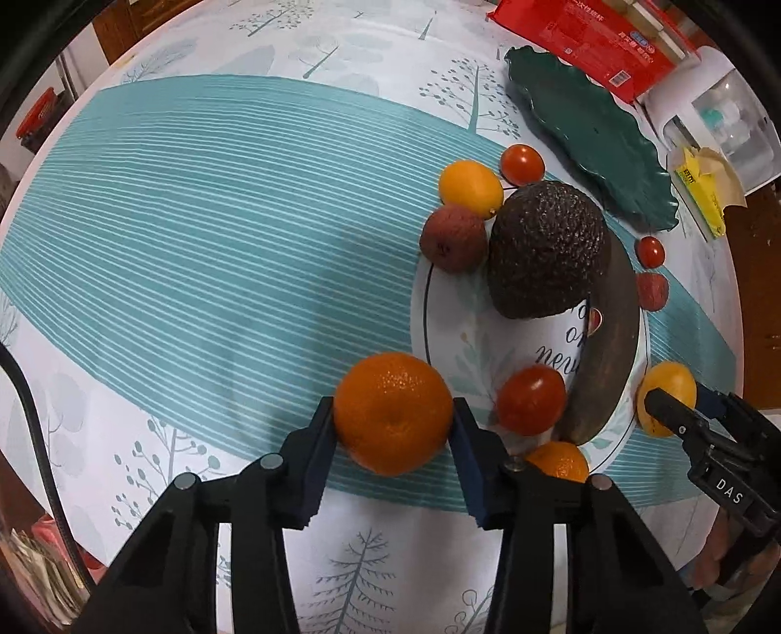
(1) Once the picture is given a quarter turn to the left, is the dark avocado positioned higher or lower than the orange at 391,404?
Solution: higher
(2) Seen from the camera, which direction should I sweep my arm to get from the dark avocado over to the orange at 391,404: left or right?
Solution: left
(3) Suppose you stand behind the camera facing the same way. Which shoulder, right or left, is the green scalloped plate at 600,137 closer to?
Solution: right
